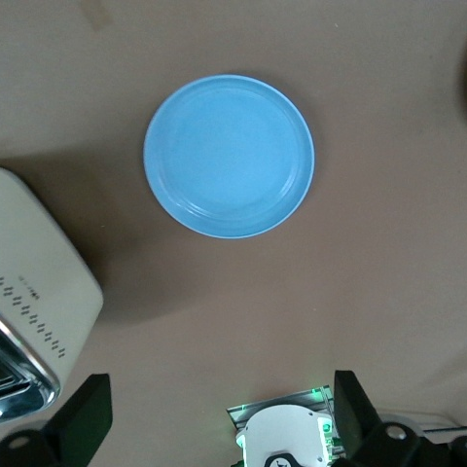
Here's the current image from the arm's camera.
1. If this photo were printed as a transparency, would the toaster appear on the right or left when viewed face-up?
Left
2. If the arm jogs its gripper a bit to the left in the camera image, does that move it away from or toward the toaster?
Toward
